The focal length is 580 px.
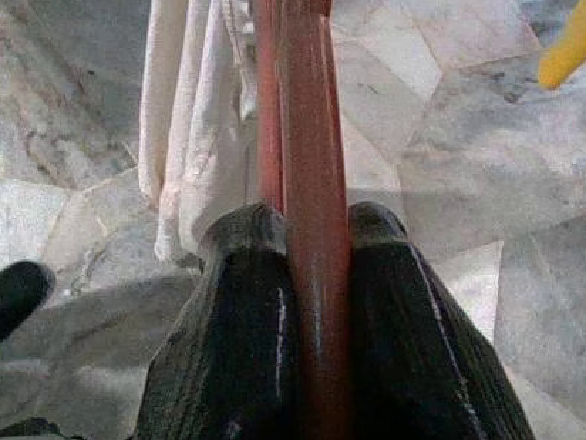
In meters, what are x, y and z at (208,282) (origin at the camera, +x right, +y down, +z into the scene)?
(-0.010, 0.008, 0.069)

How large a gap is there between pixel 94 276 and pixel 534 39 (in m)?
0.827

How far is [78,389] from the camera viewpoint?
2.325ft

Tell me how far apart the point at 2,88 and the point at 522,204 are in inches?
31.78

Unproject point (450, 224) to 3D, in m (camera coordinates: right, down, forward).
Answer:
(0.235, 0.006, 0.850)

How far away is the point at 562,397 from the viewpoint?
772 mm

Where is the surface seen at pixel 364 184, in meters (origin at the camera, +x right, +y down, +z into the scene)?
(0.109, -0.053, 0.860)

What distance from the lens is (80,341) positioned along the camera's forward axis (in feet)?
2.395

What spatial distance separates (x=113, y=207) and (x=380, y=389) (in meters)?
0.789

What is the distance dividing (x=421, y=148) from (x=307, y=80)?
0.831 meters

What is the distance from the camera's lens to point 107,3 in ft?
3.081

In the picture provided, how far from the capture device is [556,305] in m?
0.820

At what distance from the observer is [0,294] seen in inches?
28.12

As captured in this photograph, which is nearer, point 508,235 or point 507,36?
point 508,235

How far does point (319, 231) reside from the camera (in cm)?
7.4

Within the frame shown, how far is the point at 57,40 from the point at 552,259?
83.1 cm

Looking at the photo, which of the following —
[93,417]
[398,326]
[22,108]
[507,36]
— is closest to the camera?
[398,326]

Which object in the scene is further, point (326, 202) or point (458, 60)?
point (458, 60)

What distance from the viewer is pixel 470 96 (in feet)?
3.082

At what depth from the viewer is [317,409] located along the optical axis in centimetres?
6.4

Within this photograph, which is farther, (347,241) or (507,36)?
(507,36)

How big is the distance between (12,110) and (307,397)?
0.905m

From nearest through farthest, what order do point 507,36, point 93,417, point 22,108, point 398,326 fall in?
point 398,326 < point 93,417 < point 22,108 < point 507,36
